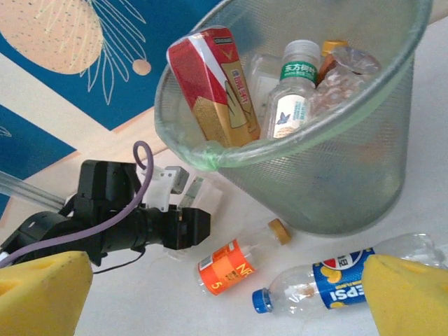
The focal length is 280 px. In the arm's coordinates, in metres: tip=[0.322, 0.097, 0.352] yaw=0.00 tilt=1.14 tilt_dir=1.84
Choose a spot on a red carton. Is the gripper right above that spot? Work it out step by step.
Red carton: pixel (213, 84)
Spot straight below the gripper: (365, 332)
Gap right in the image: about -0.056 m
Gap up in the image: about 0.208 m
Image right, in the arm's axes = (cos(yaw), sin(yaw)) = (cos(0.00), sin(0.00)) = (1.000, 0.000)
Image up, in the arm's axes = (-sin(yaw), cos(yaw)) = (0.000, 1.000)
Move = gap right * image right + gap up * image up = -0.056 * (1.000, 0.000) + 0.208 * (0.000, 1.000) = (-0.056, 0.208) m
Goal = tip + move = (0.322, 0.097) + (-0.056, 0.208) = (0.266, 0.305) m
Length of the move = sqrt((-0.056)^2 + 0.208^2) = 0.215 m
Lined up (within 0.02 m)? 0.215 >= 0.02, so no
